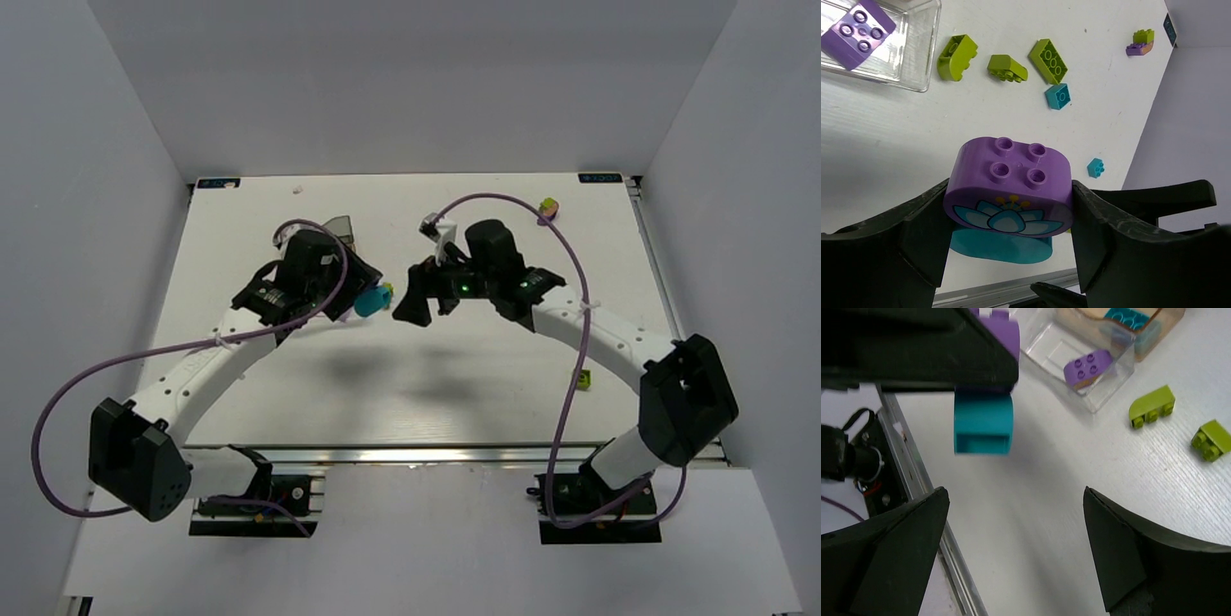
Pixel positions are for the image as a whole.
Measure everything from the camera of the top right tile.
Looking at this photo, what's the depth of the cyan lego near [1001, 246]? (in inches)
5.7 in
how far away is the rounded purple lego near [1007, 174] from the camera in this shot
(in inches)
4.2 in
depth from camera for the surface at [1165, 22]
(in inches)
24.8 in
